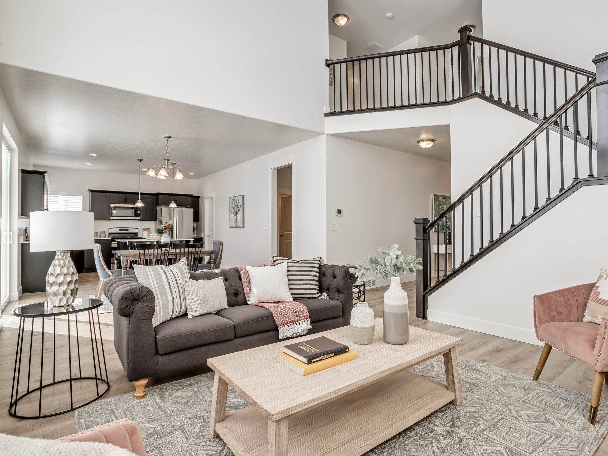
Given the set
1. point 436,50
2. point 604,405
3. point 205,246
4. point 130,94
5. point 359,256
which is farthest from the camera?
point 205,246

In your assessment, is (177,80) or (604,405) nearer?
(604,405)

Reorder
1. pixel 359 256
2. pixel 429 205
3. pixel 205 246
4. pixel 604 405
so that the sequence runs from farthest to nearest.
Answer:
pixel 205 246
pixel 429 205
pixel 359 256
pixel 604 405

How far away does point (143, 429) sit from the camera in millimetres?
1944

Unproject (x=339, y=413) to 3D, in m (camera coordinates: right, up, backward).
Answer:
(0.20, -1.01, -1.85)

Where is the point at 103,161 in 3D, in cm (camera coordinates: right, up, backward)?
(-454, 151, -793)

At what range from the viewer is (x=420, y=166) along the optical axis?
7269mm

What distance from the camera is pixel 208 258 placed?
19.5 feet

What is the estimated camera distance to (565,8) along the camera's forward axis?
443 centimetres

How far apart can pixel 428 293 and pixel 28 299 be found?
598cm

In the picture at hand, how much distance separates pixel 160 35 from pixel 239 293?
3142 mm

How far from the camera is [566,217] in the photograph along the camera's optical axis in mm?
3065

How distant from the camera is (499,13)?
5021 millimetres

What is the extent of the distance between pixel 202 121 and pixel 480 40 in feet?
12.9

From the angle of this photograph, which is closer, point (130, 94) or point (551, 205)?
point (551, 205)

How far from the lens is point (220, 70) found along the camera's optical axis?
449 centimetres

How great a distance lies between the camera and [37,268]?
5963 millimetres

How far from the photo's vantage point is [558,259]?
122 inches

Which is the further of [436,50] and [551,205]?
[436,50]

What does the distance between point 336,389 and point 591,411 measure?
62.7 inches

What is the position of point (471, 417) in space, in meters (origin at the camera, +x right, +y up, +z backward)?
(1.00, -1.13, -2.00)

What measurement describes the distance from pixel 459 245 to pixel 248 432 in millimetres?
4118

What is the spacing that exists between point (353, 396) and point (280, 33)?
4.93 metres
